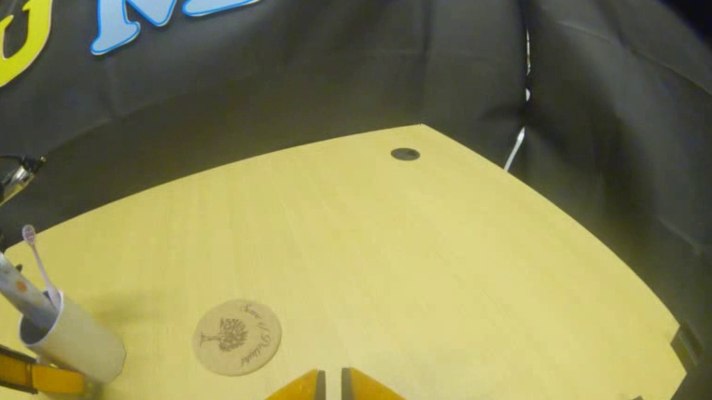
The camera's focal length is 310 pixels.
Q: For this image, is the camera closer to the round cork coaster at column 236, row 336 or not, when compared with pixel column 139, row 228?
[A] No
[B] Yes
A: B
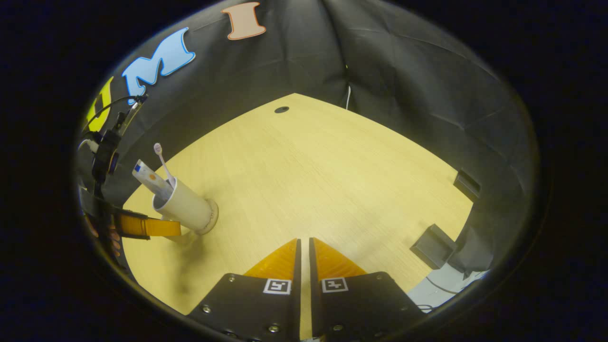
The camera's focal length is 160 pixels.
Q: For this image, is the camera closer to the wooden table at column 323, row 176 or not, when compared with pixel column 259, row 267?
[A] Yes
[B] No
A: B
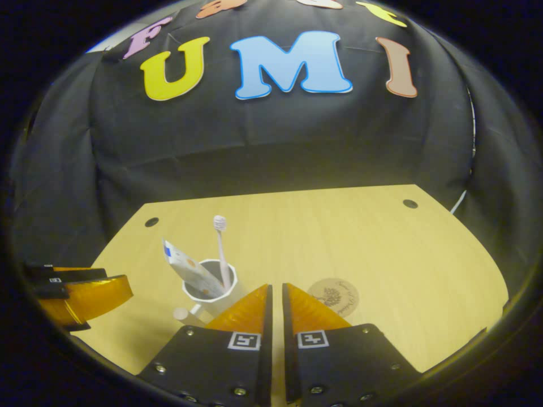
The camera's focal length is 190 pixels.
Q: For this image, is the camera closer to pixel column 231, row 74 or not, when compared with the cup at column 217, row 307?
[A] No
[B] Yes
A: A
